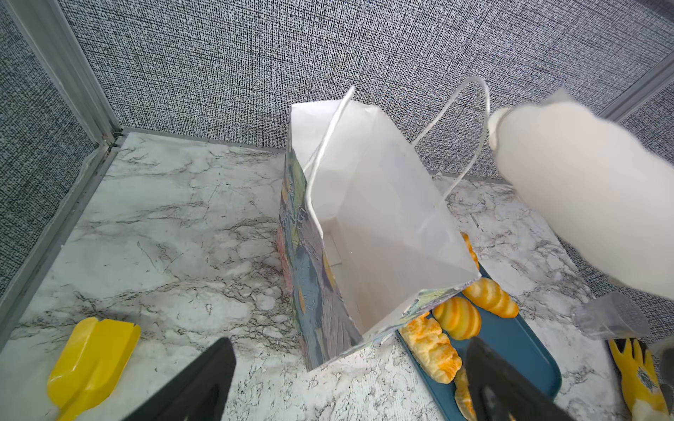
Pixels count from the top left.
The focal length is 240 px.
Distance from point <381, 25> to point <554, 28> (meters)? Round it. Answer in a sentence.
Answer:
The estimated distance from point <381, 25> to point <554, 28> is 0.36 m.
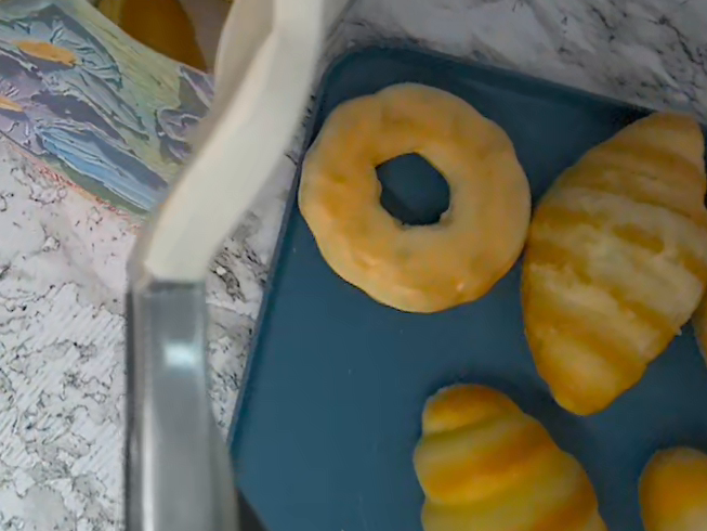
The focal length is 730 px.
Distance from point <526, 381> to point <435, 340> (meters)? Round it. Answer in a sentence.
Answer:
The estimated distance from point <526, 381> to point <435, 340> is 0.04 m.
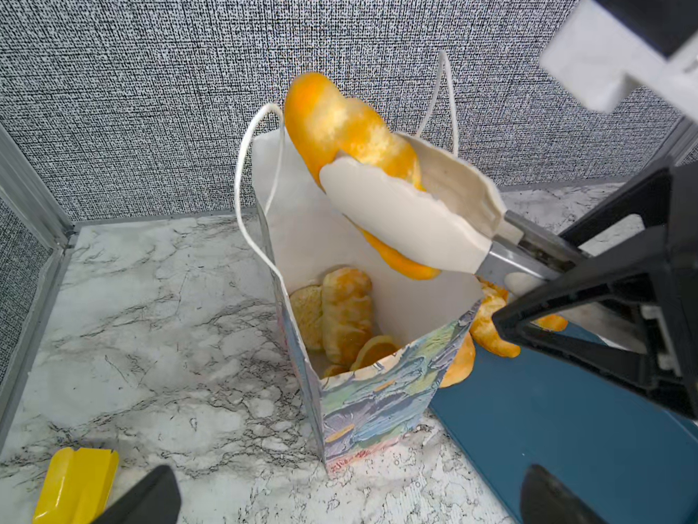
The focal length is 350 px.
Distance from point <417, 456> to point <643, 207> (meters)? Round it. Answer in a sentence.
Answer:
The estimated distance from point <417, 456> to point <643, 207> is 0.34 m.
